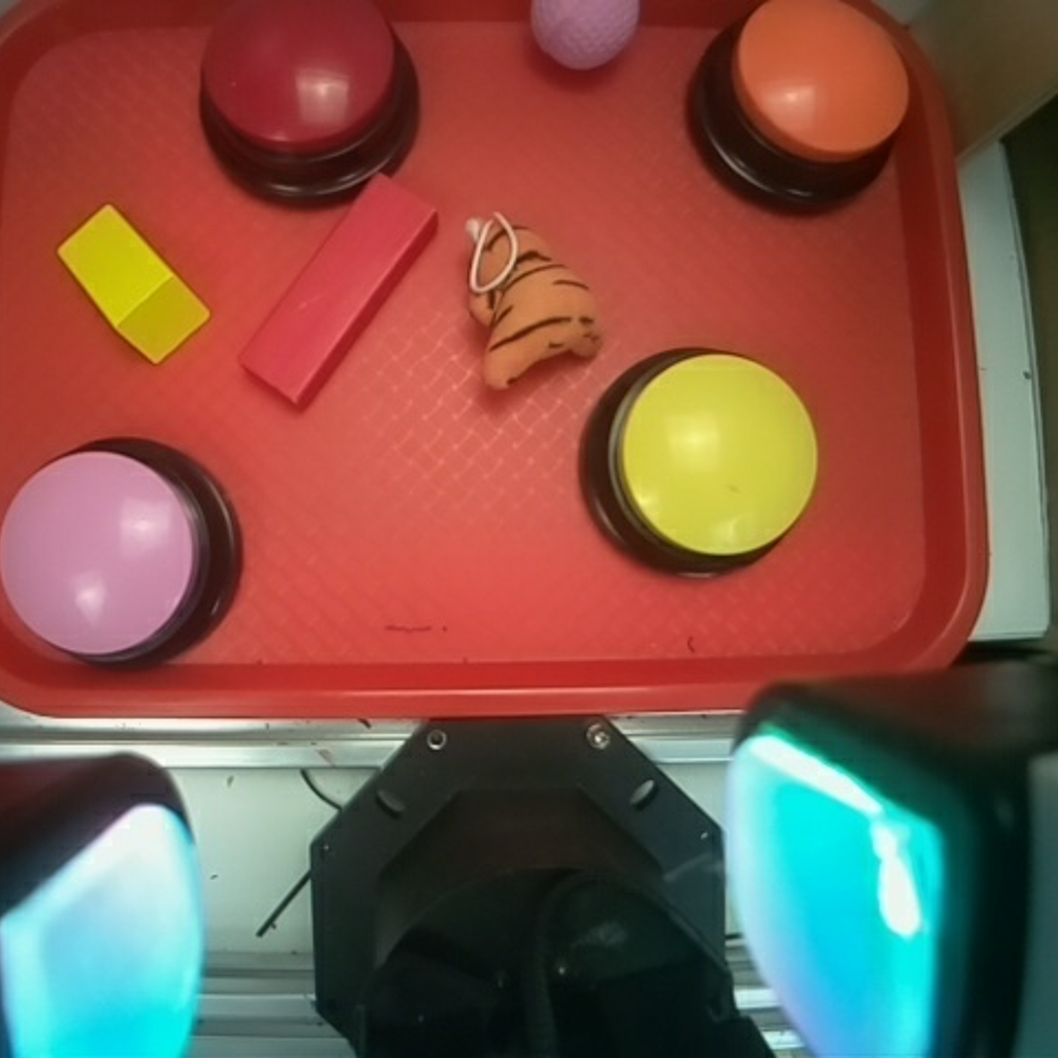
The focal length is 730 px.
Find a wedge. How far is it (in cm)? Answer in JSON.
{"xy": [131, 281], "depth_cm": 26.1}
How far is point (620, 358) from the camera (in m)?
0.286
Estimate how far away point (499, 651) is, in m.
0.281
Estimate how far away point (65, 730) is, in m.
0.275
